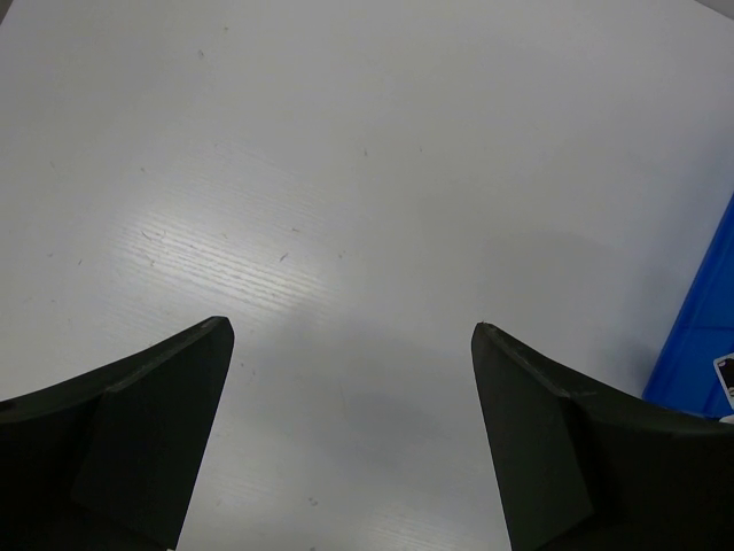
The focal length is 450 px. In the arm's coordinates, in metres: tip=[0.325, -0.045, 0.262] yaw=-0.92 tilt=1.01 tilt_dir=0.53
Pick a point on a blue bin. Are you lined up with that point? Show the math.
Blue bin: pixel (684, 383)
Going straight down, the gripper lands at: (307, 330)
Offset right in the image ≈ 0.338 m
Offset up in the image ≈ -0.046 m
Image right, in the arm's axes = (cos(yaw), sin(yaw)) = (cos(-0.92), sin(-0.92)) = (0.606, -0.796)
Image up, in the arm's axes = (-sin(yaw), cos(yaw)) = (0.796, 0.606)
Move = offset right × image right + offset up × image up = 0.338 × (0.606, -0.796) + (-0.046) × (0.796, 0.606) = (0.168, -0.297) m
Target = tip + move = (0.325, -0.045) + (0.168, -0.297) = (0.493, -0.342) m
Distance to move = √(0.168² + (-0.297)²) = 0.341 m
Lined up (within 0.02 m)? 0.341 ≥ 0.02, so no
